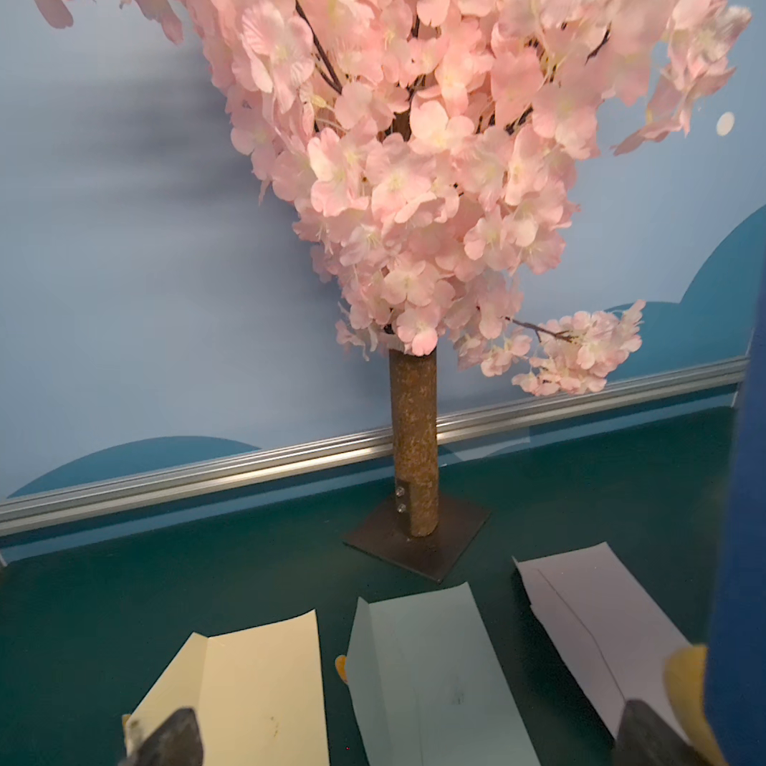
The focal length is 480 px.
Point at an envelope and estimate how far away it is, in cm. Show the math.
Location: (444, 736)
Endpoints: (362, 735), (509, 688)
Size in the image = sqrt((509 - 362)**2 + (735 - 688)**2) = 154 px
Actual size ~ 13.0 cm
Depth = focal length * actual size / size in the image = 480 * 13.0 / 154 = 40.5 cm
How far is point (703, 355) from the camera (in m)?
0.76
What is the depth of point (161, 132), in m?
0.46
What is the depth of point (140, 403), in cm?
56.4
